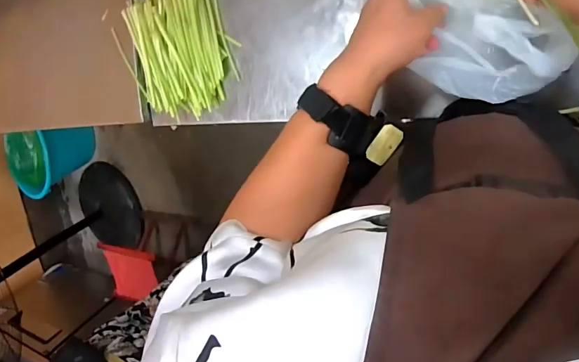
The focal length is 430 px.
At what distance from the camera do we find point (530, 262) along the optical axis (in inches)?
6.50

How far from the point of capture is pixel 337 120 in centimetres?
34.2

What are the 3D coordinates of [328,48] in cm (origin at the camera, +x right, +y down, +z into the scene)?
(4.0, -14.8, 47.1)

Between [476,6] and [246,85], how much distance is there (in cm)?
28.8

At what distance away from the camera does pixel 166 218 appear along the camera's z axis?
5.828 feet

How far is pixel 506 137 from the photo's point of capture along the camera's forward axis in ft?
1.076

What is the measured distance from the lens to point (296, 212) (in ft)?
1.116

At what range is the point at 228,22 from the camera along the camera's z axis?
0.513 metres

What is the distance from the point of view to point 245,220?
13.88 inches

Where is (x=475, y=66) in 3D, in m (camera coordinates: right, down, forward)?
(0.180, -0.114, 0.386)

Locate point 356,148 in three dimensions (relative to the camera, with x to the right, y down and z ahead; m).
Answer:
(0.058, -0.028, 0.367)

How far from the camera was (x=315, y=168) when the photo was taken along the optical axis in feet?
1.123

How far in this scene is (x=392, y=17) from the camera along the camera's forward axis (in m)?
0.336
